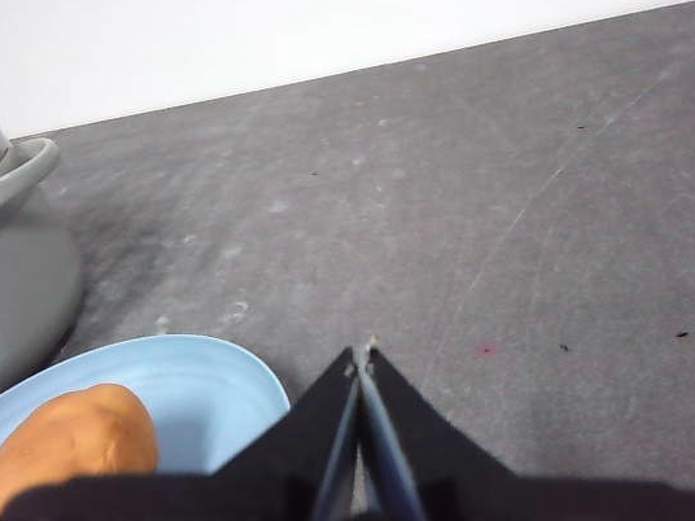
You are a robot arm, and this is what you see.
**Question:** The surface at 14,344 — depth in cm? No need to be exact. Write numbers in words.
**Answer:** thirty-three centimetres

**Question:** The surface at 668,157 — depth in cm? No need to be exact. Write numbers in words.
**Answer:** thirty-nine centimetres

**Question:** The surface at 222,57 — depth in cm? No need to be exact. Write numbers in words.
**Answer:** seventy-five centimetres

